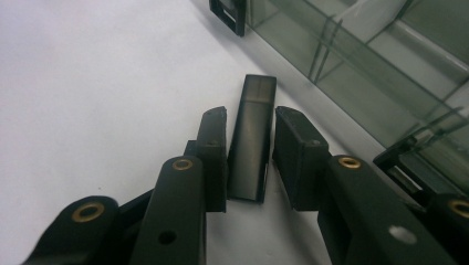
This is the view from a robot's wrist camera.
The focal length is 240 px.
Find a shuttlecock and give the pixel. Not visible.
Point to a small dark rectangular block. (251, 149)
